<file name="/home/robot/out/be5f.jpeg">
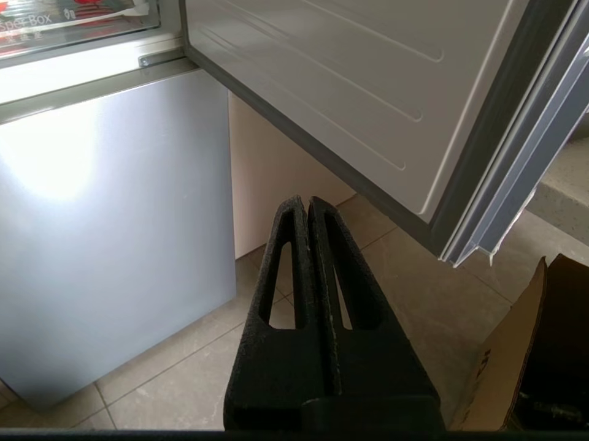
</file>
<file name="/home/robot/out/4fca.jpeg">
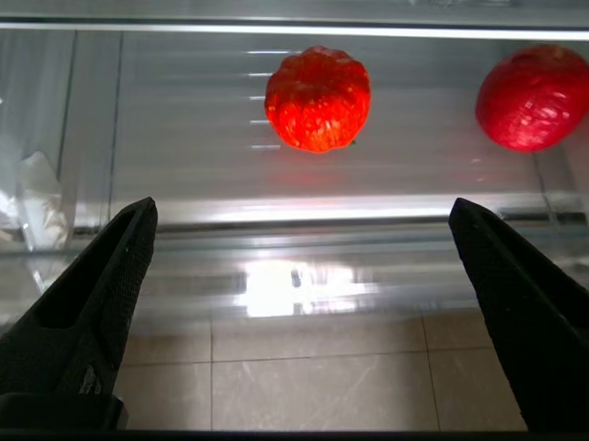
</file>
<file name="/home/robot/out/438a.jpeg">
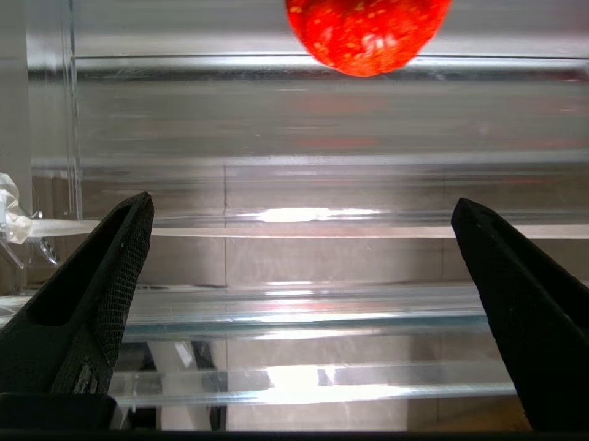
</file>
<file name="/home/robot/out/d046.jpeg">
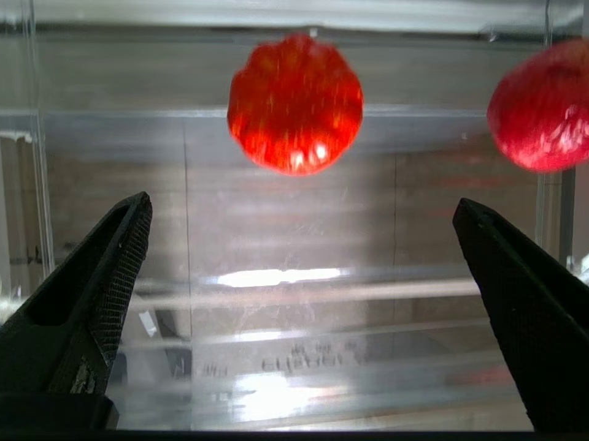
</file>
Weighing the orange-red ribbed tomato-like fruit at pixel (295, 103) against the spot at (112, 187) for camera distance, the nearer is the orange-red ribbed tomato-like fruit at pixel (295, 103).
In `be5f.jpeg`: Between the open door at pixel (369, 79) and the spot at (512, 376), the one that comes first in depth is the open door at pixel (369, 79).
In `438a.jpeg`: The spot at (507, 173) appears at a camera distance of thirty-three centimetres.
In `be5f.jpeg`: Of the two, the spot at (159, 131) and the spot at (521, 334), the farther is the spot at (521, 334).
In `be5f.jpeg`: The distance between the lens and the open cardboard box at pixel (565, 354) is one hundred three centimetres.
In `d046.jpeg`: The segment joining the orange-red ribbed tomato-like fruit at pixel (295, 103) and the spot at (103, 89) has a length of twenty centimetres.
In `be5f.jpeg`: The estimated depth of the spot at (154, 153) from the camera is seventy-five centimetres.
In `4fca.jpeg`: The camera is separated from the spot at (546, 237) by forty centimetres.
